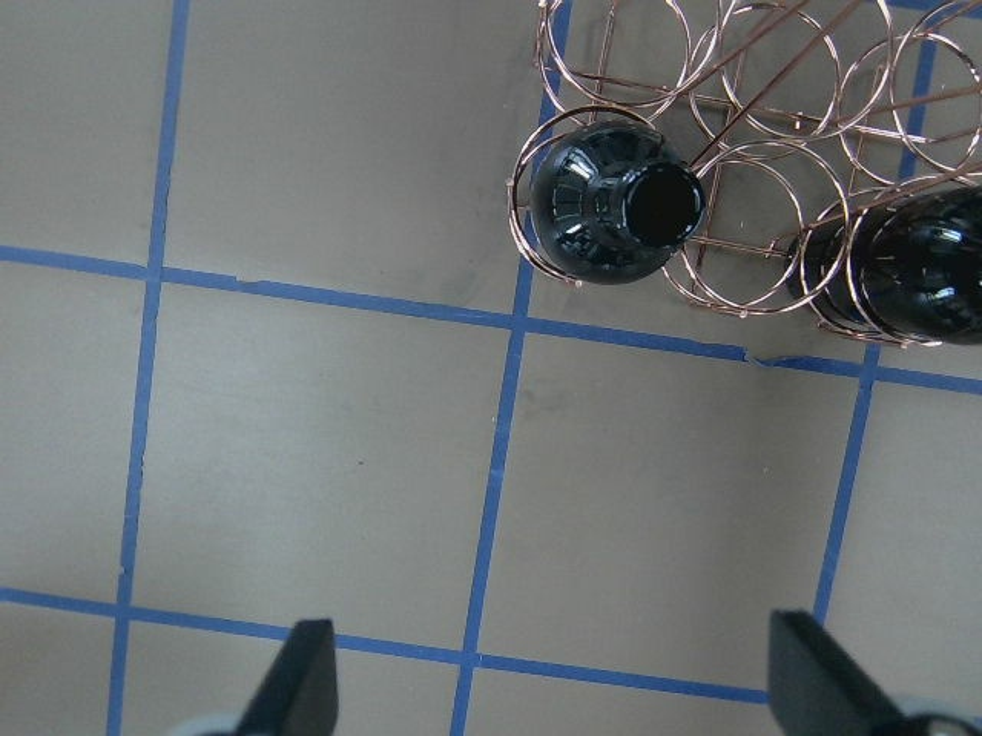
(1) Shift the hand to face the basket at (738, 92): how much over and up or down?
Solution: right 14.5cm / up 20.1cm
(2) How far back from the lens is the basket at (738, 92)?
Solution: 46.0cm
